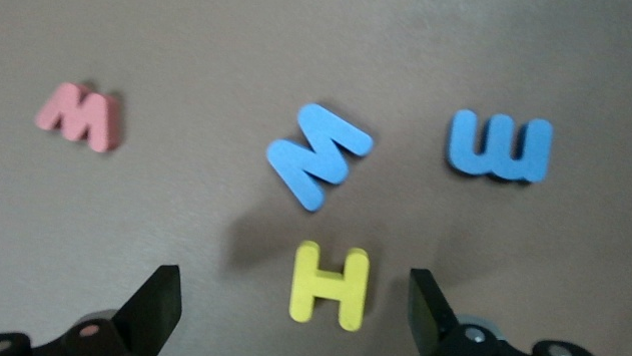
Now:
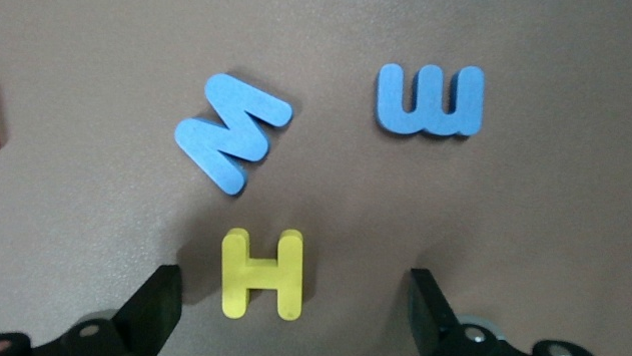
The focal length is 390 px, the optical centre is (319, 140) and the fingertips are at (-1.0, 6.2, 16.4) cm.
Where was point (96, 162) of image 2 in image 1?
[194, 168]
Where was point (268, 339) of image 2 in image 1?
[326, 346]
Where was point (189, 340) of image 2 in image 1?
[253, 337]
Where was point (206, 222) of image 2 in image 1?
[284, 232]
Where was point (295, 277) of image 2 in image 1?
[358, 291]
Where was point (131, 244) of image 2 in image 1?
[214, 243]
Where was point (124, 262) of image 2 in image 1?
[207, 258]
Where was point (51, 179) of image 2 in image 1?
[154, 178]
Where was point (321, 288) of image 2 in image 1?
[380, 304]
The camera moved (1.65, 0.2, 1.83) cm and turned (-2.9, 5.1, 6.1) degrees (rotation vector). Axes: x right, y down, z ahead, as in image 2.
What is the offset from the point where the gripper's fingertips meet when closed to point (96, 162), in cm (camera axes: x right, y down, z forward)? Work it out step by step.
Match in image 1: (194, 168)
Lens distortion: small
Corrected for the turn = (194, 168) rotated by (2.9, -5.1, -6.1) degrees = (158, 164)
Disparity in x = 158 - 96 = 62 px
Pixels from centre = 158 - 319 = -161 px
Depth = (focal length * move right - pixels from centre * move ahead) / disparity = (390 * 1.65 - (-161) * 1.83) / 62 = (643.5 - (-294.63)) / 62 = 938.13 / 62 = 15.1 cm
Right of the camera = (x - centre x) * depth / focal length = (96 - 319) * 15.1 / 390 = -8.6 cm
Down from the camera = (y - centre y) * depth / focal length = (162 - 140) * 15.1 / 390 = 0.9 cm
From the fingertips = (right, down, depth) - fingertips = (-8.6, 0.9, 15.1) - (-1.0, 6.2, 16.4) = (-7.6, -5.3, -1.3) cm
Between the fingers? no
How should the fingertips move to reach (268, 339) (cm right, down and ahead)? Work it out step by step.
Match in image 1: (326, 346)
Lens distortion: small
Corrected for the turn = (326, 346) rotated by (2.9, -5.1, -6.1) degrees = (312, 321)
Disparity in x = 312 - 268 = 44 px
Pixels from centre = 312 - 319 = -7 px
Depth = (focal length * move right - pixels from centre * move ahead) / disparity = (390 * 1.65 - (-7) * 1.83) / 44 = (643.5 - (-12.81)) / 44 = 656.31 / 44 = 14.9 cm
Right of the camera = (x - centre x) * depth / focal length = (268 - 319) * 14.9 / 390 = -1.9 cm
Down from the camera = (y - centre y) * depth / focal length = (339 - 140) * 14.9 / 390 = 7.6 cm
From the fingertips = (right, down, depth) - fingertips = (-1.9, 7.6, 14.9) - (-1.0, 6.2, 16.4) = (-0.9, 1.4, -1.5) cm
Between the fingers? maybe
